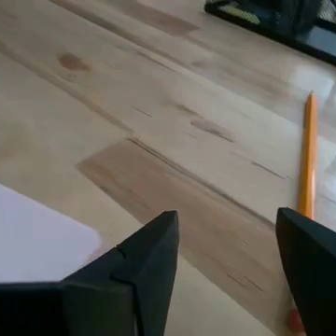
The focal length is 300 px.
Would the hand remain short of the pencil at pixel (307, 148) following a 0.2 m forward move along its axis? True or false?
false
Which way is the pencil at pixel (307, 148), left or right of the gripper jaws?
right
